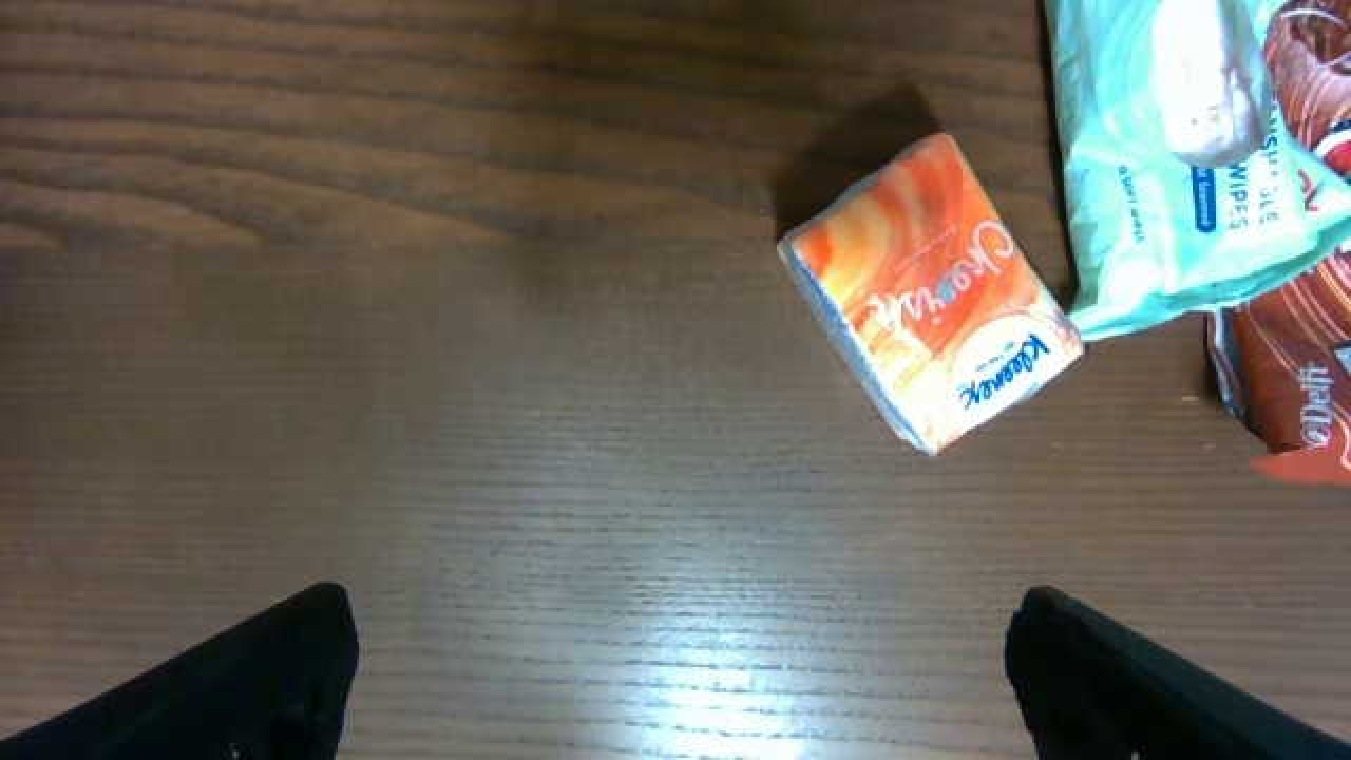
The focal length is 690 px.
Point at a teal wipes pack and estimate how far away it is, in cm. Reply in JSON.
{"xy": [1193, 235], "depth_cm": 17.9}
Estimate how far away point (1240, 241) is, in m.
0.176
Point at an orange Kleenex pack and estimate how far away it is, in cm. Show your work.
Position in the image: (955, 336)
Endpoints: (858, 186), (1002, 409)
Size in pixels = sqrt((1002 - 858)^2 + (409 - 186)^2) = 265 px
Actual size ≈ 7.2 cm
Depth = focal length * actual size / size in pixels = 690 * 7.2 / 265 = 18.7 cm
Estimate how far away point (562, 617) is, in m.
0.223
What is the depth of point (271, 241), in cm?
20.4
